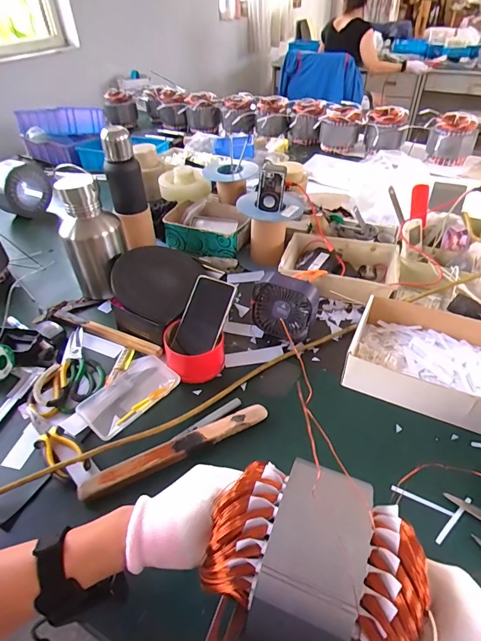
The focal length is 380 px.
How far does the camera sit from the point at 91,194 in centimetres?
73.1

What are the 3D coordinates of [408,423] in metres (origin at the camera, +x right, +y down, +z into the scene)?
(0.264, 0.162, 0.590)

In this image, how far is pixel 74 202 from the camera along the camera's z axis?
0.739 m

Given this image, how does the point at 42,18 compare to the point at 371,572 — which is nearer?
the point at 371,572

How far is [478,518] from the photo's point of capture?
47.7 centimetres

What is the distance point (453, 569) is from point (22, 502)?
515 millimetres

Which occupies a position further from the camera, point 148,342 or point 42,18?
point 42,18

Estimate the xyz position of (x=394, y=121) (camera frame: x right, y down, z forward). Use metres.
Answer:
(0.588, -0.759, 1.434)

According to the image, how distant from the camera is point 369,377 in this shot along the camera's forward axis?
60.3cm

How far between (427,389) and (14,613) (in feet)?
1.823

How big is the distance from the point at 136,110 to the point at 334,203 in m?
1.275

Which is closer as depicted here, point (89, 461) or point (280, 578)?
point (280, 578)

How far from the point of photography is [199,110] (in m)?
1.701

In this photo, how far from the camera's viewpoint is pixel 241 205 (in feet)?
2.865

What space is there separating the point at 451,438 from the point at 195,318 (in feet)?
1.469

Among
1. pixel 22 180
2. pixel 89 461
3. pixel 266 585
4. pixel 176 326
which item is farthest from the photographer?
pixel 22 180

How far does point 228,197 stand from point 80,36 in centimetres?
188.9

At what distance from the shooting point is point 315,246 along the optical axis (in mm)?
901

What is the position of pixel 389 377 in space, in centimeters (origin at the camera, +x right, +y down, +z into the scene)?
(23.4, 8.9, 59.2)

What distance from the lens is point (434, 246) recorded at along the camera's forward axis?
825mm

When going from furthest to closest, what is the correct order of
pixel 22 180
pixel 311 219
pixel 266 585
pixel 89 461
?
pixel 22 180 > pixel 311 219 > pixel 89 461 > pixel 266 585

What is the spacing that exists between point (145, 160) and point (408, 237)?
0.794 m

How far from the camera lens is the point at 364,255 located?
2.931 ft
